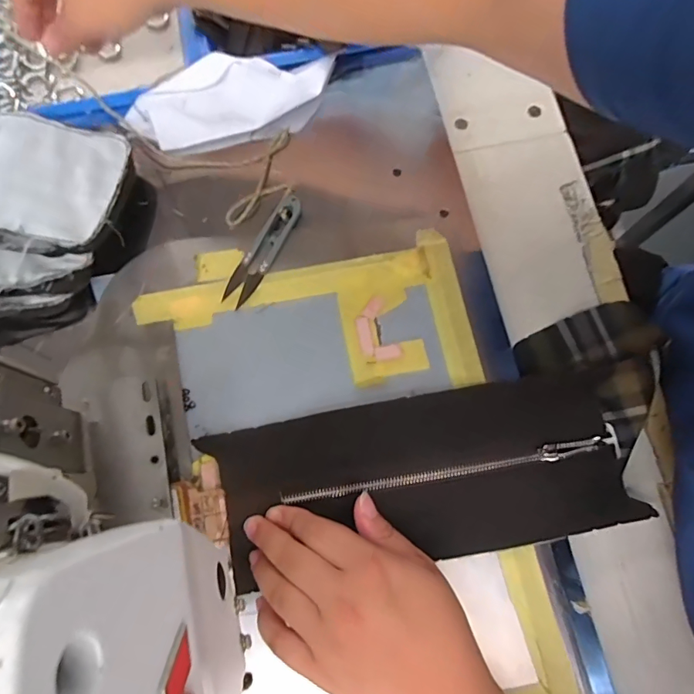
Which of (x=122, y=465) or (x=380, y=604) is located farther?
(x=122, y=465)

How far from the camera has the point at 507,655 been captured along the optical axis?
0.968 ft

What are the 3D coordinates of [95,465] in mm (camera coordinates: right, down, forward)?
(-178, 84, 306)

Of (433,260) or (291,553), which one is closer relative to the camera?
(291,553)

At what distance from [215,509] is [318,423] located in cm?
9.6

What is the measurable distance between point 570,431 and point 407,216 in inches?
11.83

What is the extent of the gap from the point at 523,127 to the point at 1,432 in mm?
479

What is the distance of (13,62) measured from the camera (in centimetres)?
44.6

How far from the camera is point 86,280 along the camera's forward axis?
0.35 meters

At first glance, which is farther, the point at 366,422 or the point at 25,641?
the point at 366,422

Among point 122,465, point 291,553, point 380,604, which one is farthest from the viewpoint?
point 122,465

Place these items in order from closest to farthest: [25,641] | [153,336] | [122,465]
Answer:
[25,641] → [122,465] → [153,336]

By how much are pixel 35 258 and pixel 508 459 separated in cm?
38.5

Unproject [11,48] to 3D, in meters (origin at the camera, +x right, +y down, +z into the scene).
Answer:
(-0.319, -0.281, 0.448)

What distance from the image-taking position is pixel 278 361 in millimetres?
355

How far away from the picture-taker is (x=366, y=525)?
0.951ft

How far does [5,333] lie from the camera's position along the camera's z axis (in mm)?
368

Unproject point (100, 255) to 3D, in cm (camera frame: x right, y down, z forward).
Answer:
(-20.2, -7.3, 37.2)

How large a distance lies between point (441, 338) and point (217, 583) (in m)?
0.24

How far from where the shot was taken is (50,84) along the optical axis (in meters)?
0.45

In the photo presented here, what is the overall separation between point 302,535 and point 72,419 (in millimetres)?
177

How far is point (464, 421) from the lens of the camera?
1.116 feet

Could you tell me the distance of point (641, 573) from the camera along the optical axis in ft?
1.11
